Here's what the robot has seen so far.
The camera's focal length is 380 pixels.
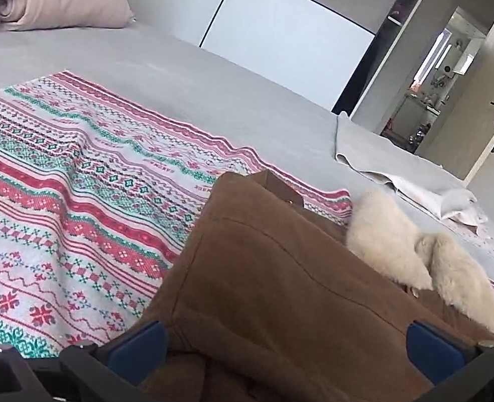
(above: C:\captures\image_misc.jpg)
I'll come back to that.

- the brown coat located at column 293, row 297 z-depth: 0.272 m
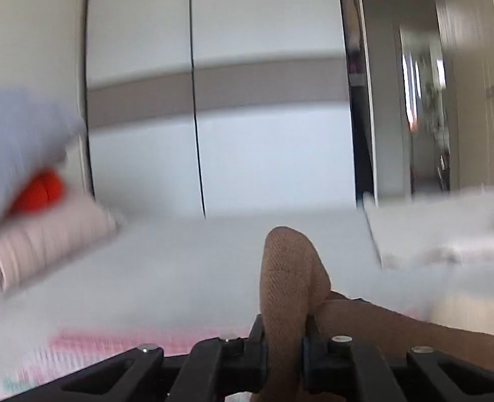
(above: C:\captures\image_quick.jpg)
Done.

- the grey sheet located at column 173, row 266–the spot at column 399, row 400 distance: 0.747 m
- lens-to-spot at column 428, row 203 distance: 1.139 m
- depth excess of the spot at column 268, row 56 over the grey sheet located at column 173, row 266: 1.156 m
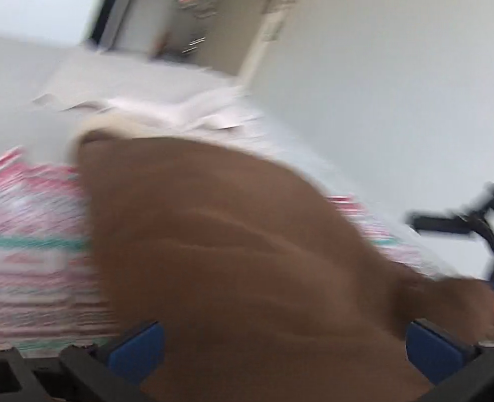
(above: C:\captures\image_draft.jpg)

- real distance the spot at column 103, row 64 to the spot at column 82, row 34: 0.962 m
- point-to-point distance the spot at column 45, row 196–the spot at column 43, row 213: 0.030 m
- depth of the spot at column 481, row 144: 1.151 m
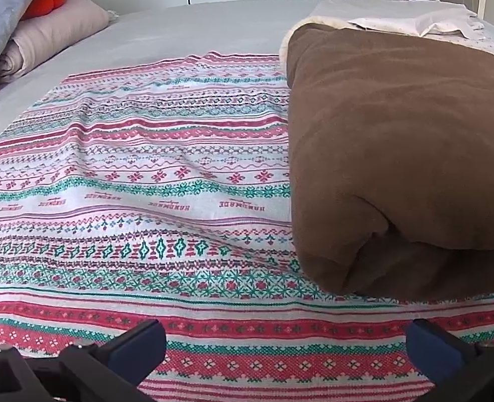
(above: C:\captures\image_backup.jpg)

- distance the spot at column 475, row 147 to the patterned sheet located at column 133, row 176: 0.318 m
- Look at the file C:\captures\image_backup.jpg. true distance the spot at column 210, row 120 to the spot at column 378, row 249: 0.315 m
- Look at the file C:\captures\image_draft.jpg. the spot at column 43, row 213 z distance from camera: 0.325 m
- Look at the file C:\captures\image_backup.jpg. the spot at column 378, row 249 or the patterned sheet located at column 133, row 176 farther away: the patterned sheet located at column 133, row 176
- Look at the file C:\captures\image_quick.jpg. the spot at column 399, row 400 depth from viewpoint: 0.064 m
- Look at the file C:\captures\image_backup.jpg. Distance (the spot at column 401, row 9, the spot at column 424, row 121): 1.115 m
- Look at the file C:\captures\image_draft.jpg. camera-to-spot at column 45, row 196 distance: 0.349 m
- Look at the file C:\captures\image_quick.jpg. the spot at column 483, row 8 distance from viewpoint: 1.686 m
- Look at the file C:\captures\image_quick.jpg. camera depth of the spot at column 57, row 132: 0.882 m
